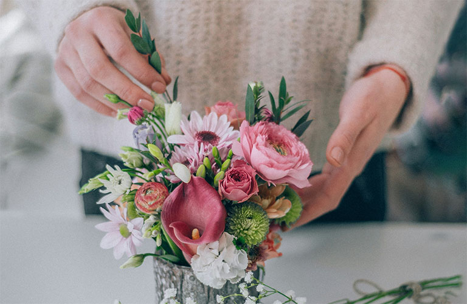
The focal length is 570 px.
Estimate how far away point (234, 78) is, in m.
0.659
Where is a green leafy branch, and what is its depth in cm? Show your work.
Pixel: (146, 46)
Opposite edges: (127, 10), (176, 100)
Apparent size = √((176 − 127)² + (100 − 10)²) = 102 px
Physical size ≈ 9.2 cm
Distance = focal length × physical size ÷ apparent size = 570 × 9.2 ÷ 102 = 51.4 cm
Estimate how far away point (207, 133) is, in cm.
47.7
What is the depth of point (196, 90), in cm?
64.9
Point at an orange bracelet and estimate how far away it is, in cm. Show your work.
Pixel: (393, 69)
Opposite edges: (370, 67), (410, 81)
Apparent size = √((410 − 370)² + (81 − 67)²) = 42 px
Physical size ≈ 4.5 cm
Distance = focal length × physical size ÷ apparent size = 570 × 4.5 ÷ 42 = 61.1 cm
